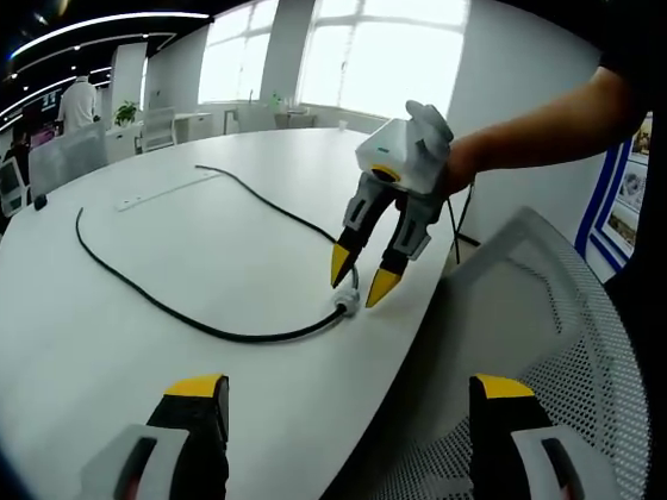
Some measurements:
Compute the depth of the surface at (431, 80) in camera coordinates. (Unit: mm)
1880
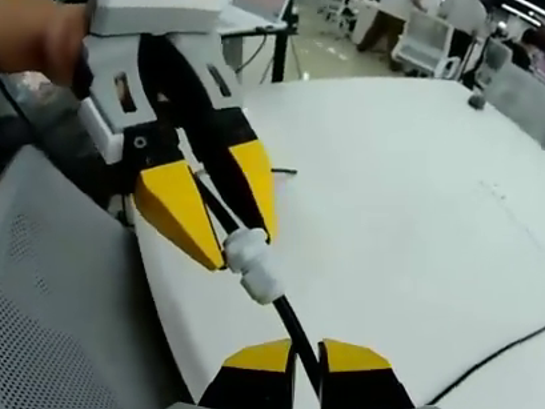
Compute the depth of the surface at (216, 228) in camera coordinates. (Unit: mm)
329
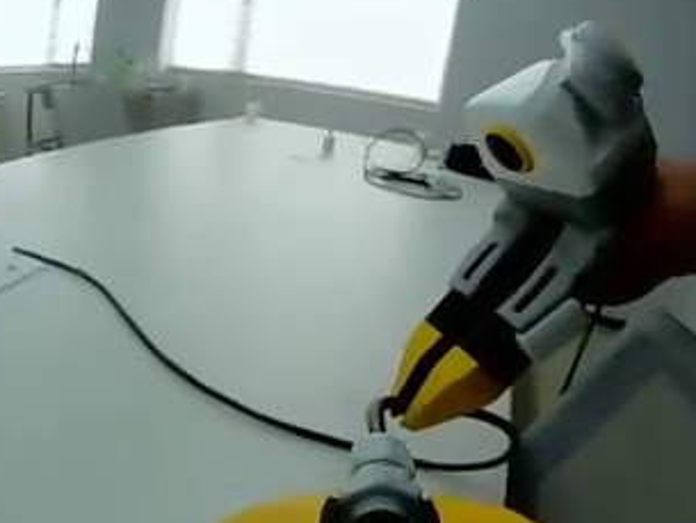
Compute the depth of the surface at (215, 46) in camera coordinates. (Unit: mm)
2696
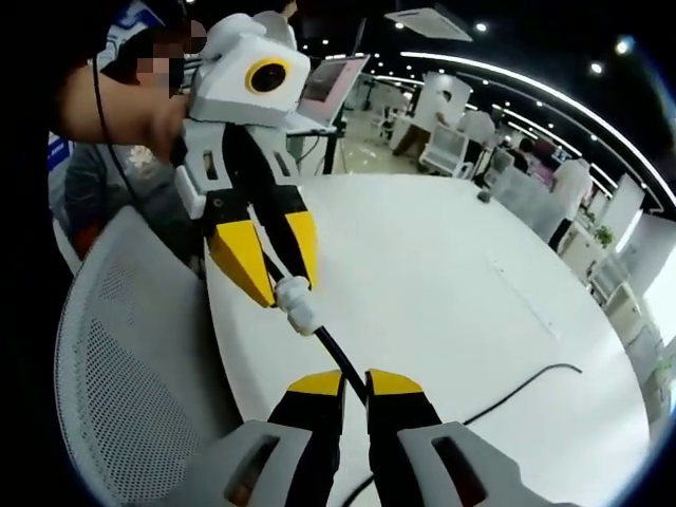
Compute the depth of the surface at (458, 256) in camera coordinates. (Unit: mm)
473
